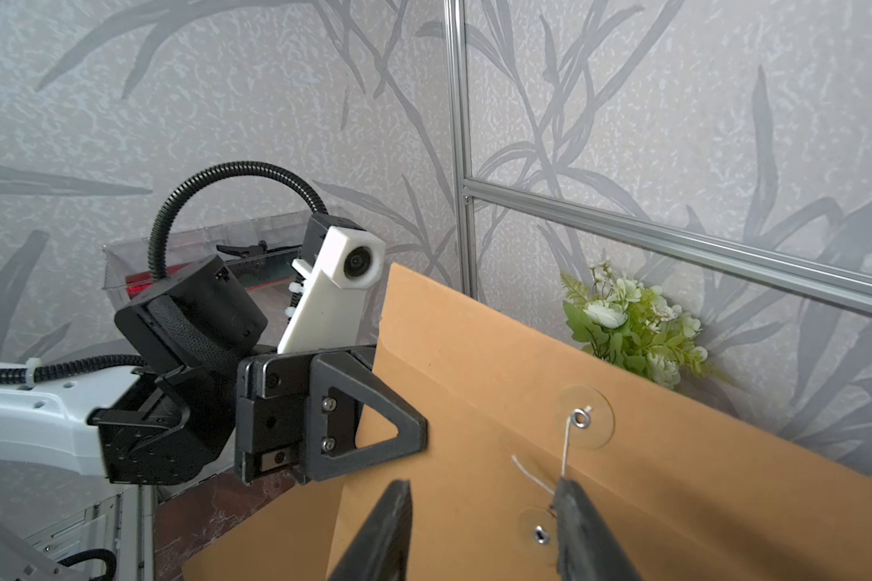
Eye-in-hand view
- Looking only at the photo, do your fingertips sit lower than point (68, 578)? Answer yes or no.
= no
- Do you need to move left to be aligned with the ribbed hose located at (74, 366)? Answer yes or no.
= yes
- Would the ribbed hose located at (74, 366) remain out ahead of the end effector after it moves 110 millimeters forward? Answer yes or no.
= yes
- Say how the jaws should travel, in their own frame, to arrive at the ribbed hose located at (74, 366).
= left 304 millimeters, down 93 millimeters, forward 160 millimeters
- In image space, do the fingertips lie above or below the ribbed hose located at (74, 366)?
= below
